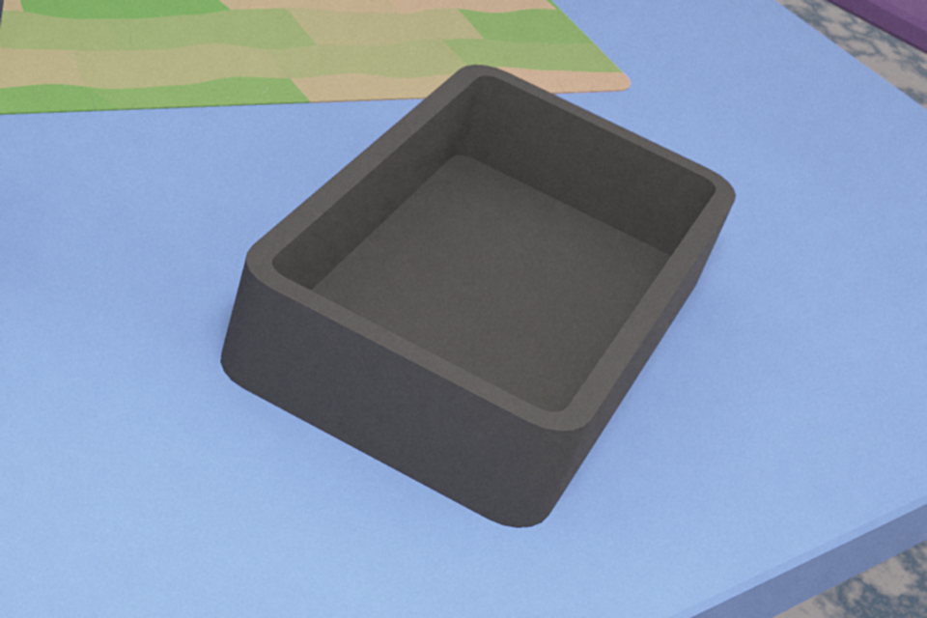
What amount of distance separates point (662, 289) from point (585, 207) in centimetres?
9.9

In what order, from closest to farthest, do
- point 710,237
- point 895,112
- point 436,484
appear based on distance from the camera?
point 436,484
point 710,237
point 895,112

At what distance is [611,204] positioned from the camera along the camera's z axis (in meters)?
0.620

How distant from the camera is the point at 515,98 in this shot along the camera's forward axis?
616 mm

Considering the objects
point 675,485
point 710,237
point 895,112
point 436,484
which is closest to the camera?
point 436,484

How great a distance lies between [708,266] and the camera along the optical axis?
627 mm

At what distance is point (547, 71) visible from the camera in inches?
28.13

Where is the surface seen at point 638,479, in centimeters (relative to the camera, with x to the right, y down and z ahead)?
(5.4, 5.3, 51.6)

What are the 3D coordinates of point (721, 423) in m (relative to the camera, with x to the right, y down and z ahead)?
(0.085, 0.038, 0.552)

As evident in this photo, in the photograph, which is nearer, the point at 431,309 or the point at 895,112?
the point at 431,309

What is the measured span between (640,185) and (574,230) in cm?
2.9

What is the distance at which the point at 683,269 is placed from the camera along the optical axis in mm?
546

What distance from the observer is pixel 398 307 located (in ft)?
1.792

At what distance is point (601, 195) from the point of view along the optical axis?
2.035 ft

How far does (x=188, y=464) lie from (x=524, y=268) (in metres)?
0.166

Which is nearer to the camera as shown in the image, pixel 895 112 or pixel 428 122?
pixel 428 122

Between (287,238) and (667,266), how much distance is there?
129 millimetres

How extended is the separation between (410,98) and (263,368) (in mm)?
204

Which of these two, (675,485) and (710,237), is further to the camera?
(710,237)

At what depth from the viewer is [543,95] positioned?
0.614 metres

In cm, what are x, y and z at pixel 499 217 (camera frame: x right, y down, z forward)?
(1.3, -3.3, 60.7)

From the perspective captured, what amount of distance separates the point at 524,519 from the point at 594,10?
0.363 meters

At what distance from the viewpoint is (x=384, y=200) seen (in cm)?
57.2
